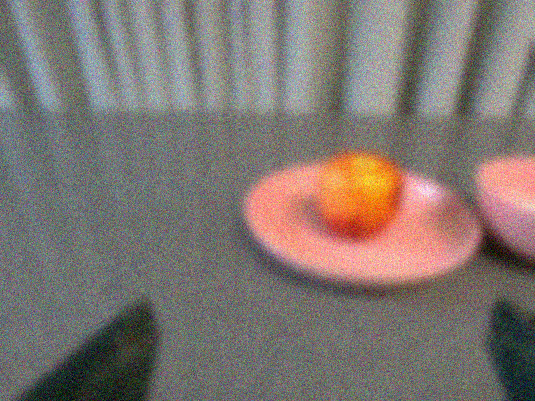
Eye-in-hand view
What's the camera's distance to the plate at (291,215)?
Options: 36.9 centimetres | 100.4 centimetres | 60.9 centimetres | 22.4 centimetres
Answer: 36.9 centimetres
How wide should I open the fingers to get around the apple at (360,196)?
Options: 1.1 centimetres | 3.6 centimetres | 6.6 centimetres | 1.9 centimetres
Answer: 6.6 centimetres
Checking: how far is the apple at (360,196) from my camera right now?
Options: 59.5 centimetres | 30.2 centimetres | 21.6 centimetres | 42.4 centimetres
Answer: 30.2 centimetres
